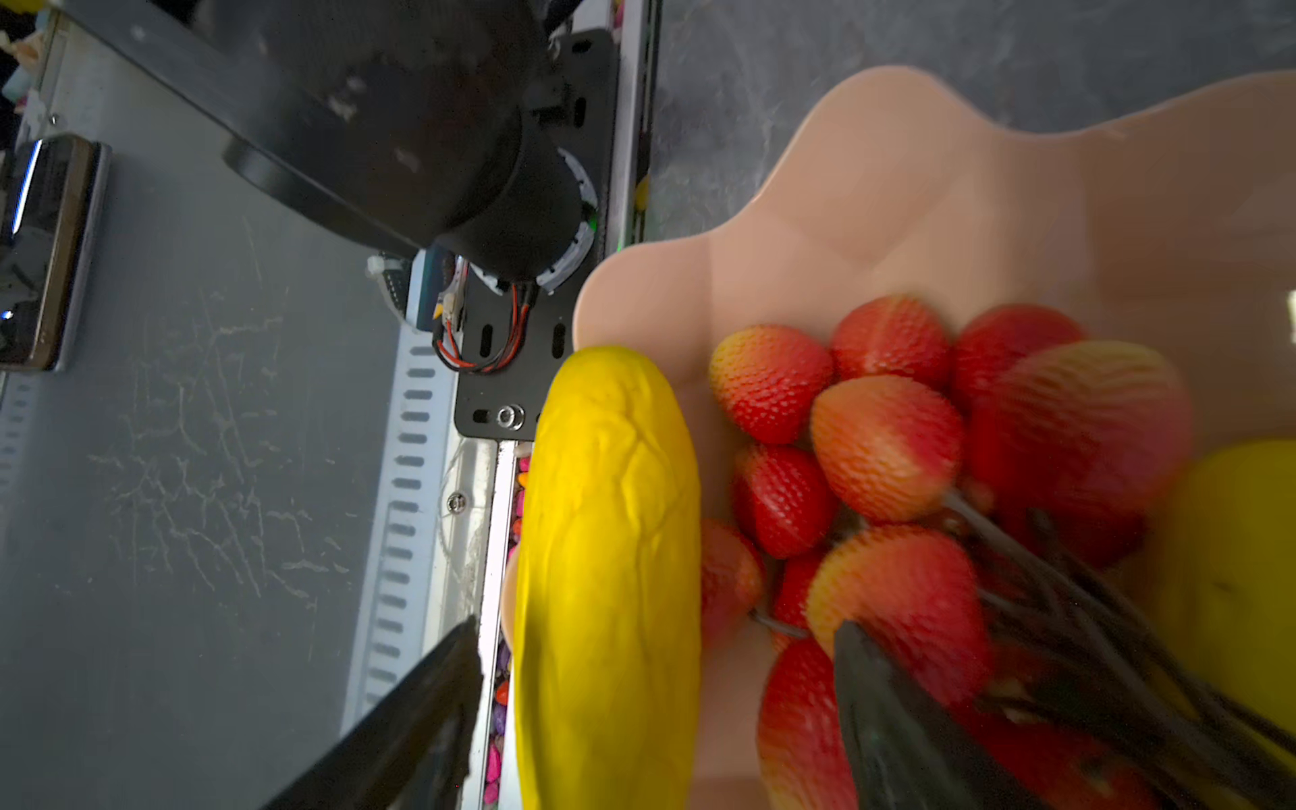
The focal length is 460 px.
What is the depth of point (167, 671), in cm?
26.8
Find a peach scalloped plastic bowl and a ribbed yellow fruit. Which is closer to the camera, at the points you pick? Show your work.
Peach scalloped plastic bowl: at (1131, 221), depth ≈ 12.9 cm
Ribbed yellow fruit: at (609, 558), depth ≈ 10.2 cm
Depths: 10.2 < 12.9
Closer to the camera: ribbed yellow fruit
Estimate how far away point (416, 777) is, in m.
0.08
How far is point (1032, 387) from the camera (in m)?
0.10
